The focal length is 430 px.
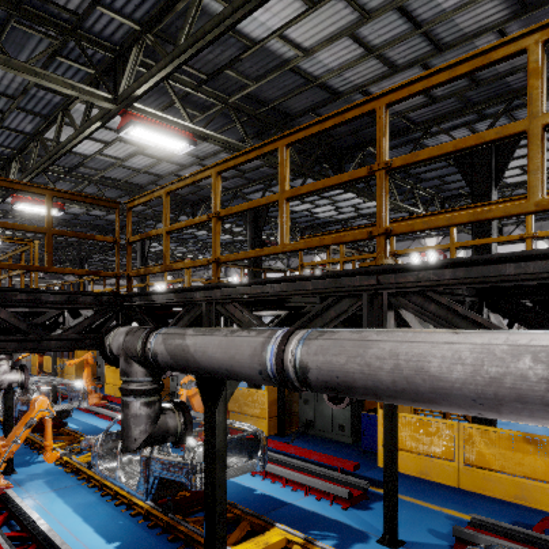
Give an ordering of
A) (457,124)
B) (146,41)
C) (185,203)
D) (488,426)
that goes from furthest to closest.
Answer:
(185,203), (457,124), (488,426), (146,41)

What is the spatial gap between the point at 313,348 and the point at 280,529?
18.1 ft

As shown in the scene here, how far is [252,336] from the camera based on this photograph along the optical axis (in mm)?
3608

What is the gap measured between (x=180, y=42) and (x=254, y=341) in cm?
593

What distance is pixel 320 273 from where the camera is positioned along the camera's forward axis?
12.4 feet

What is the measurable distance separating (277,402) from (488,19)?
433 inches

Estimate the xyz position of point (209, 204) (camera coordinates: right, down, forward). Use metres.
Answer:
(-3.05, -3.07, 20.11)

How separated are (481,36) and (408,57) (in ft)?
4.28

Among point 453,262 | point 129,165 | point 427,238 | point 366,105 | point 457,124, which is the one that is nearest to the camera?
point 453,262

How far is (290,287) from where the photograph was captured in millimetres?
4028

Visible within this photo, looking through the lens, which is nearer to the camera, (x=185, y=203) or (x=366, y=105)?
(x=366, y=105)

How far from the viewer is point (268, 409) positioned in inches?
560

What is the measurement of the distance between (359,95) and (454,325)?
30.7 feet

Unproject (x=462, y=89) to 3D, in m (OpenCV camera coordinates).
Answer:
(4.24, -4.17, 11.16)

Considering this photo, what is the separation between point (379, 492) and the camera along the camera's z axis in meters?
9.48

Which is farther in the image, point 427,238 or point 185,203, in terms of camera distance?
point 427,238

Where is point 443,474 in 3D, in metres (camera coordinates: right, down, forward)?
(3.93, 4.77, 10.23)

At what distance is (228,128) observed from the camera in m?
12.4

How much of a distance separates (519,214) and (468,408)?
4.12 feet

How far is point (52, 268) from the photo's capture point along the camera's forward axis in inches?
214

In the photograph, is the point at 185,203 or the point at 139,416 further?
the point at 185,203

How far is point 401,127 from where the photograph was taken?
13.0m

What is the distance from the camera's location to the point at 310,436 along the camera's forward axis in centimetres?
1409
